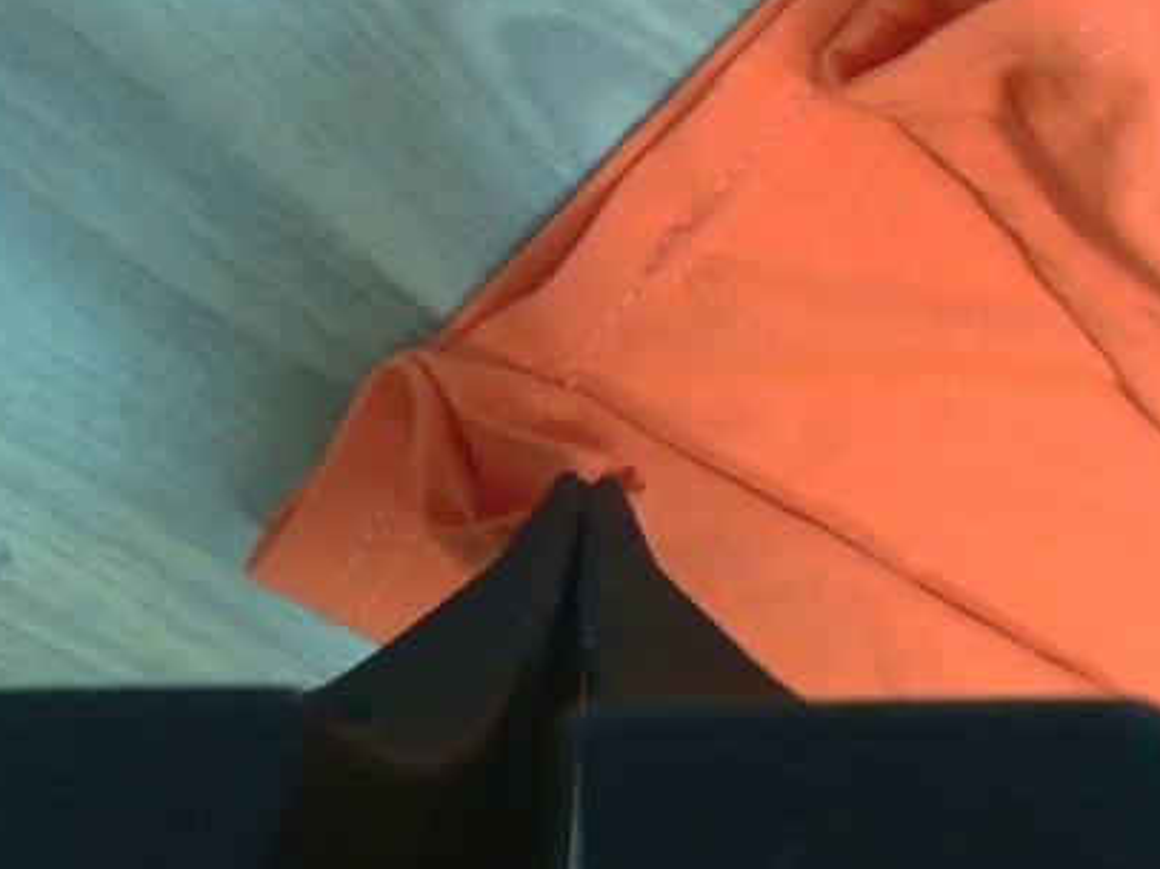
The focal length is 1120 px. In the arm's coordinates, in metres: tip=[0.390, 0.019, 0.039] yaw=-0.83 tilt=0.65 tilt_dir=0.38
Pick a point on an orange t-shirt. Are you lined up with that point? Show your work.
Orange t-shirt: pixel (1044, 324)
Going straight down, the gripper lands at: (554, 435)
Offset right in the picture ≈ 0.087 m
Offset up in the picture ≈ 0.010 m
Picture right, in the arm's axes = (cos(yaw), sin(yaw)) = (cos(-0.83), sin(-0.83)) = (0.675, -0.738)
Picture up, in the arm's axes = (-sin(yaw), cos(yaw)) = (0.738, 0.675)
Move = offset right × picture right + offset up × picture up = 0.087 × (0.675, -0.738) + 0.010 × (0.738, 0.675) = (0.066, -0.057) m
Target = tip + move = (0.390, 0.019) + (0.066, -0.057) = (0.456, -0.038) m
Distance to move = √(0.066² + (-0.057)²) = 0.087 m
Lined up (within 0.02 m)? 0.087 ≥ 0.02, so no
